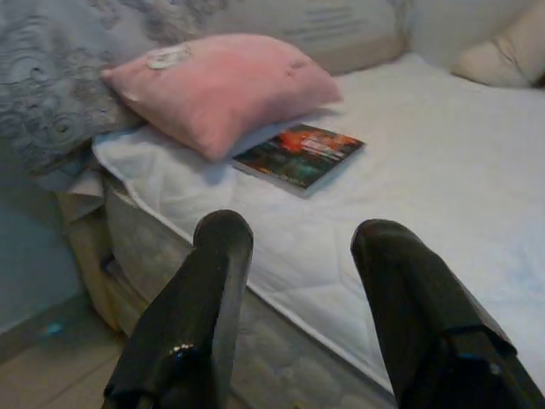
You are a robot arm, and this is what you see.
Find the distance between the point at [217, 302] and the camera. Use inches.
2.5

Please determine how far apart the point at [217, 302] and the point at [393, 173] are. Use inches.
22.9

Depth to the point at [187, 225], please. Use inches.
20.6

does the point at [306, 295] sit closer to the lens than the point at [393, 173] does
yes

